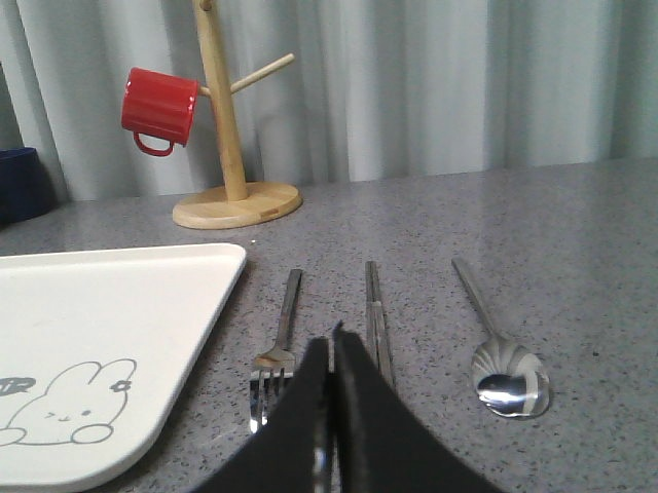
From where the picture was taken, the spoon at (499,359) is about 284 millimetres away.
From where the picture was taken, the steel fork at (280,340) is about 319 millimetres away.
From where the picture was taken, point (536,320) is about 318 millimetres away.
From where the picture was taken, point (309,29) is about 620 millimetres away.
